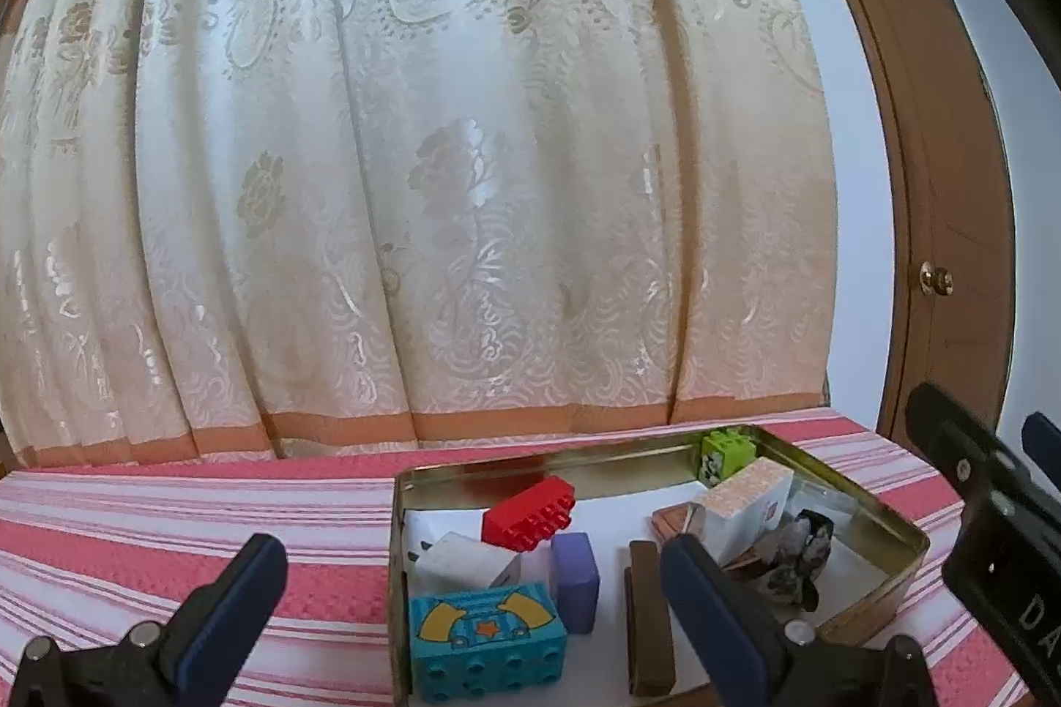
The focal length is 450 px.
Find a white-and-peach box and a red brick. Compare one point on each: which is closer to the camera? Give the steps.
White-and-peach box: pixel (742, 506), depth ≈ 18.9 cm
Red brick: pixel (529, 514), depth ≈ 25.7 cm
Compare the depths: 18.9 < 25.7
Closer: white-and-peach box
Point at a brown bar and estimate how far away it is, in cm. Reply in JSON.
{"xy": [650, 627], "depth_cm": 17.2}
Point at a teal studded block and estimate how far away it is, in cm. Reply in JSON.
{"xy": [489, 642], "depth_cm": 16.4}
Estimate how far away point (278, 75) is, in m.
0.29
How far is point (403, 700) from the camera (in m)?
0.13
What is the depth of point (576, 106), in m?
0.34
